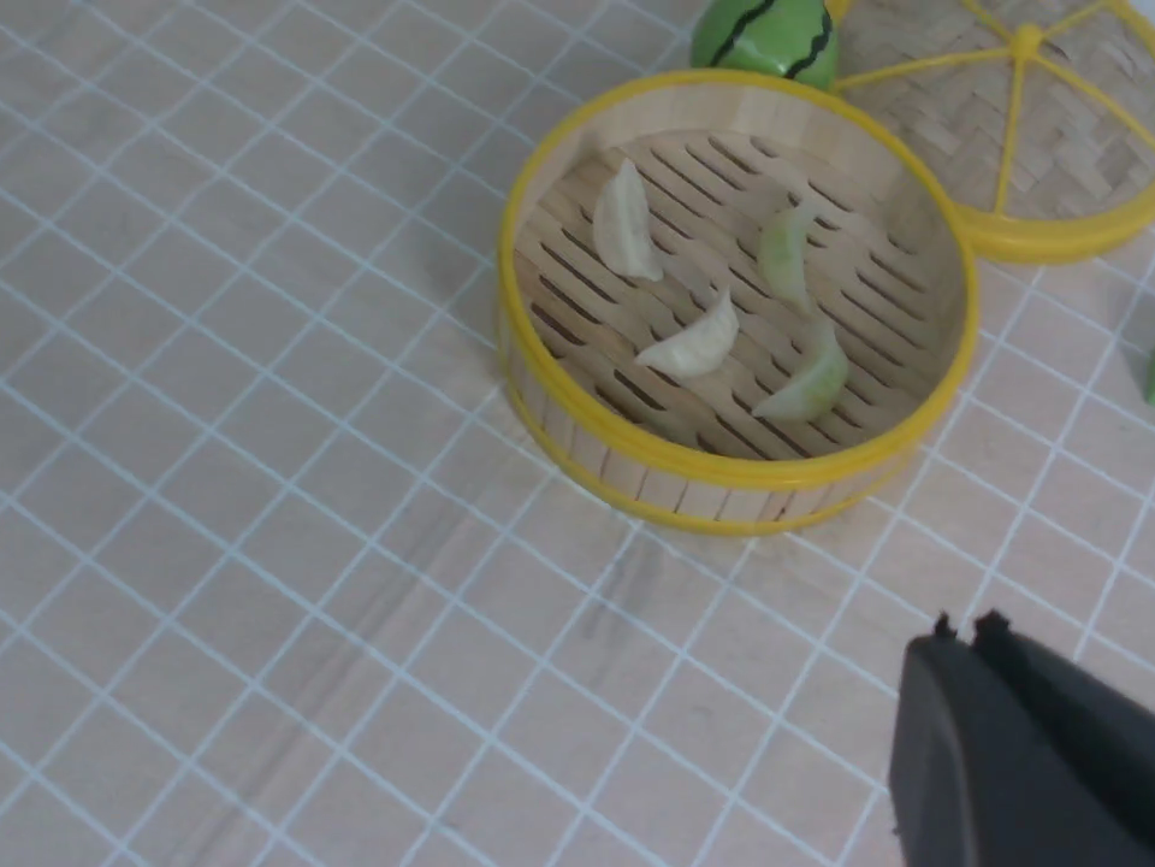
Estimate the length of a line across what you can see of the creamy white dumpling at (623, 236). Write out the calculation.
Real size ~ 4.8 cm
Endpoints: (611, 179), (632, 277)
Size in pixels = sqrt((632 - 611)**2 + (277 - 179)**2) = 100 px
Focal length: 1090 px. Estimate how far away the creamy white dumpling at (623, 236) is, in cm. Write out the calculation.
Distance from the camera = focal length * real size / size in pixels = 1090 * 4.8 / 100 = 52.3 cm
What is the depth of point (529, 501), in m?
0.517
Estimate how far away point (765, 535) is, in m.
0.511
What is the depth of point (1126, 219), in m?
0.575
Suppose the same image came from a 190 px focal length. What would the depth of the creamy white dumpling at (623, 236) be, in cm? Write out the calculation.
Distance from the camera = focal length * real size / size in pixels = 190 * 4.8 / 100 = 9.1 cm
